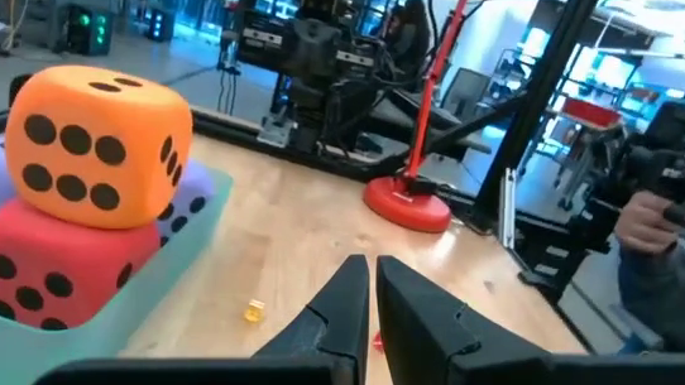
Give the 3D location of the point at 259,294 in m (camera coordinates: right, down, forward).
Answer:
(-0.075, 0.093, 0.368)

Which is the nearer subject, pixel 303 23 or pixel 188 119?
pixel 188 119

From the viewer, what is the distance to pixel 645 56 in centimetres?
403.2

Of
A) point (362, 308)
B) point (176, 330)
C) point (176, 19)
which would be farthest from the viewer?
point (176, 19)

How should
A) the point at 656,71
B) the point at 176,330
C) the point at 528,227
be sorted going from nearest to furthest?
1. the point at 176,330
2. the point at 528,227
3. the point at 656,71

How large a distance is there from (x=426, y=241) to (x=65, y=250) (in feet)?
1.530

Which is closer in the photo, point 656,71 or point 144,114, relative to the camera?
point 144,114

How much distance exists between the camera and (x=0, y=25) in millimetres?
3487

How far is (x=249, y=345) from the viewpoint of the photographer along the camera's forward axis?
1.015 ft

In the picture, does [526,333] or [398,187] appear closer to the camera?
[526,333]

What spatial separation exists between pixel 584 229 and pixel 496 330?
867mm

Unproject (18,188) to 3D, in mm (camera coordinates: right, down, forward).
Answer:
(-184, -2, 225)

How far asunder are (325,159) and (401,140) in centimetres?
45.8

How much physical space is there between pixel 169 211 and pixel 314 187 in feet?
1.073

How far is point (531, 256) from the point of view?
2.657ft

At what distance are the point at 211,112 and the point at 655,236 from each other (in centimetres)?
72.2

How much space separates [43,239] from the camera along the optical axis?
22.0 centimetres

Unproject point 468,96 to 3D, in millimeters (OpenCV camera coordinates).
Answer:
(1297, -992, 4270)

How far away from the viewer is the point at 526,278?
0.575 m

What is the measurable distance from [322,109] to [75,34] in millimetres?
4451

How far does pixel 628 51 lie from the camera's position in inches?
161.15

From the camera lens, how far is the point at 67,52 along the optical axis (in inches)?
156.75

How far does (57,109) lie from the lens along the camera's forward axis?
0.692 feet
